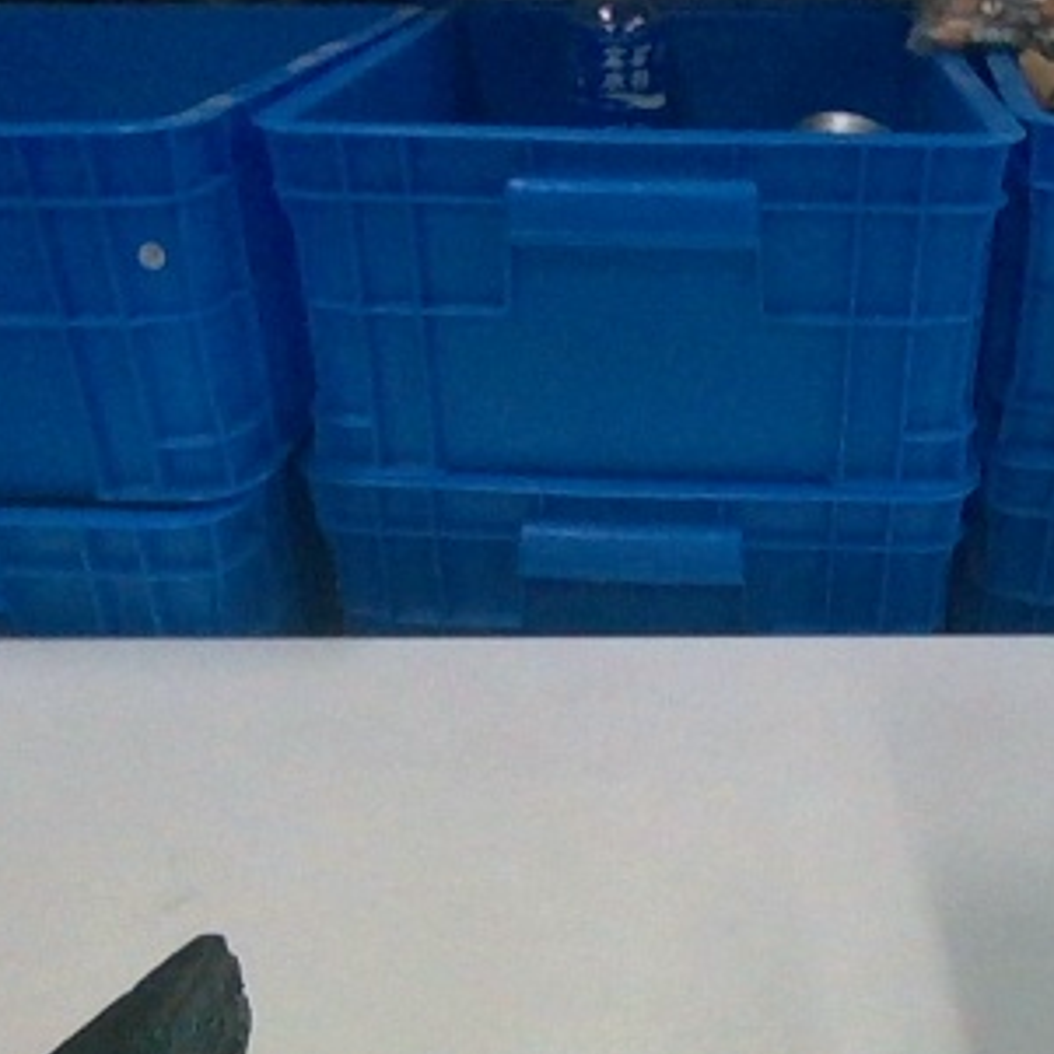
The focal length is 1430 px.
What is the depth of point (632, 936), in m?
0.459
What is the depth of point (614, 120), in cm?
86.8
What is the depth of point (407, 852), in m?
0.496
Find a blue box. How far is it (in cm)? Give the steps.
Position in the image: (723, 295)
Opposite edges: (298, 239), (984, 246)
Size in the image = √((984 - 298)² + (246 - 239)²) = 686 px
Actual size ≈ 28.5 cm
Distance from the camera = focal length · actual size / size in the image = 1430 · 28.5 / 686 = 59.4 cm
